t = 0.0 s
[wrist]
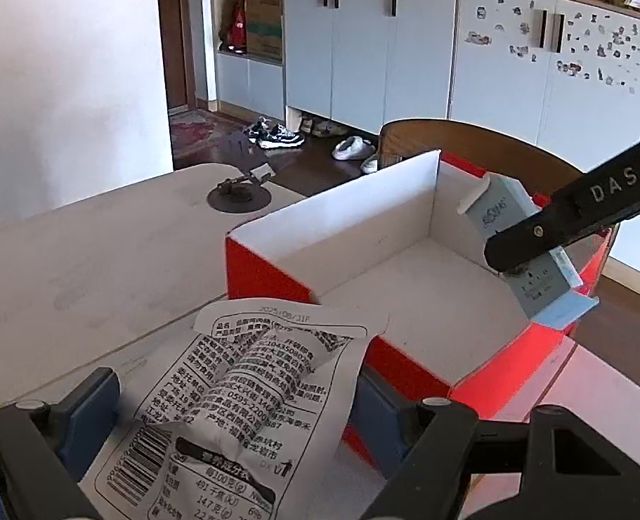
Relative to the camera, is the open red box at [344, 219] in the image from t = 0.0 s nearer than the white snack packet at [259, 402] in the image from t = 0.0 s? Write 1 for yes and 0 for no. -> 0
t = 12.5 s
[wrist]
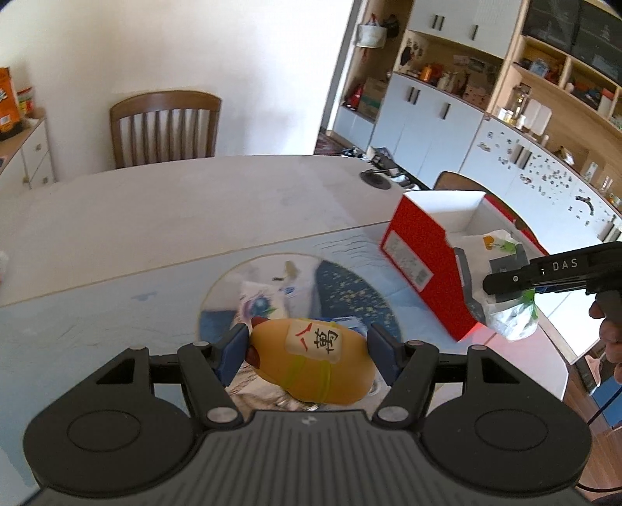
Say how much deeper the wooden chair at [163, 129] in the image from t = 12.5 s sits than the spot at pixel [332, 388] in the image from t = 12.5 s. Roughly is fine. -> By about 87 centimetres.
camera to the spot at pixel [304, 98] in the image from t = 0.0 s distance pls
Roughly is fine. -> I'd estimate 268 centimetres.
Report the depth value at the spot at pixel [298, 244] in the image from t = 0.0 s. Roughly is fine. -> I'd estimate 45 centimetres.
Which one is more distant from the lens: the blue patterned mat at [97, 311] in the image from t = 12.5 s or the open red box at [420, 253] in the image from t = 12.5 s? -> It would be the open red box.
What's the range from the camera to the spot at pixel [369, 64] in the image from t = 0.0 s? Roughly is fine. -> It's roughly 229 centimetres from the lens.
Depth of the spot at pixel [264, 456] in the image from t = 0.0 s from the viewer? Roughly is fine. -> Roughly 12 centimetres.
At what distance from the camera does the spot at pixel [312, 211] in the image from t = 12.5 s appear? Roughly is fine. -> 51 centimetres from the camera.
